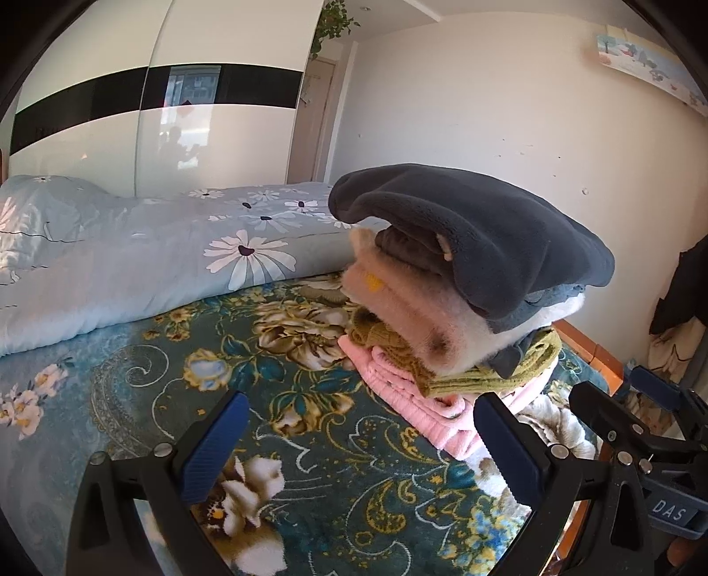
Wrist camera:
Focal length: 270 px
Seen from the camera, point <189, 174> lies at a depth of 1.258 metres.
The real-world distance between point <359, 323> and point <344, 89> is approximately 3.410 metres.
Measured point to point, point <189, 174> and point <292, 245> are 1.308 metres apart.
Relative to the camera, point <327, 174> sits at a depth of 3.104 metres.
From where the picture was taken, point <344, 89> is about 2.462 metres away.
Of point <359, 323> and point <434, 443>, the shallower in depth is point <434, 443>.
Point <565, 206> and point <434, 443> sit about 1.664 metres from each other.
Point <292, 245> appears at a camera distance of 0.565 metres.
